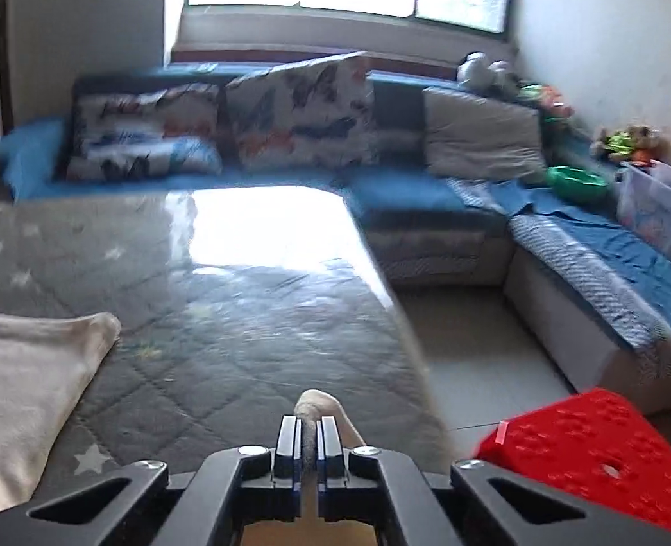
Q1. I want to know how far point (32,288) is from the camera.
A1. Approx. 38.4 cm

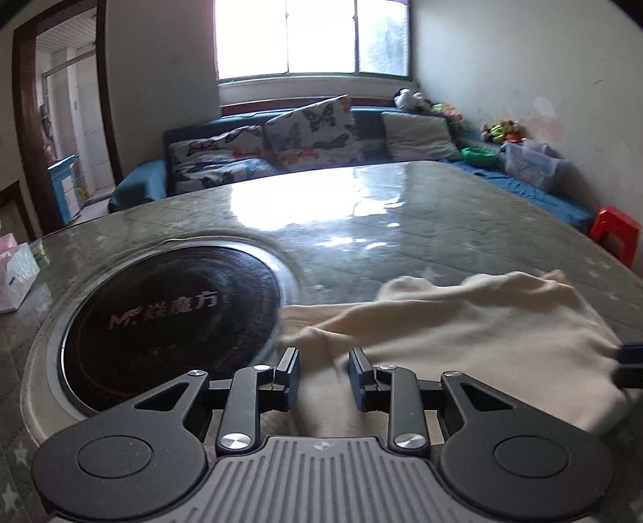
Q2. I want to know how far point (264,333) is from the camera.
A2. Approx. 22.7 cm

